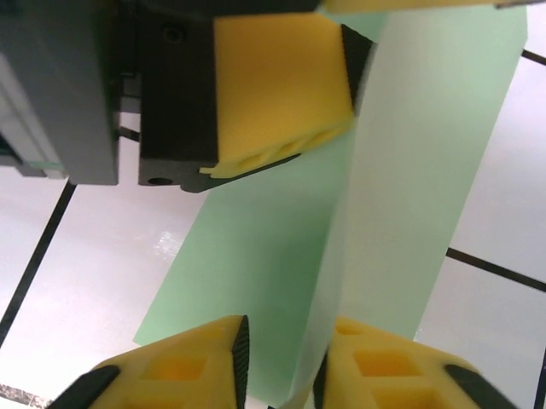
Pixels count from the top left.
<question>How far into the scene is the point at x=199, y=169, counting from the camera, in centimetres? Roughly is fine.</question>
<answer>It's about 8 cm away.</answer>
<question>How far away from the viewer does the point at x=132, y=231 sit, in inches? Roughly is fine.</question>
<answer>It's roughly 5 in from the lens.</answer>
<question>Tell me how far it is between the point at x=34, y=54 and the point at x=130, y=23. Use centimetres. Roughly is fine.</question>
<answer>Roughly 5 cm in a straight line.</answer>
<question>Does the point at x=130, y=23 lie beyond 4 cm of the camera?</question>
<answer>yes</answer>
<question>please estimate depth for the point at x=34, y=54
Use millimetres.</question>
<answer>Around 31 mm.</answer>
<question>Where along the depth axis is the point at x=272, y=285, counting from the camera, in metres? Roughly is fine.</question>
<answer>0.13 m or so.</answer>
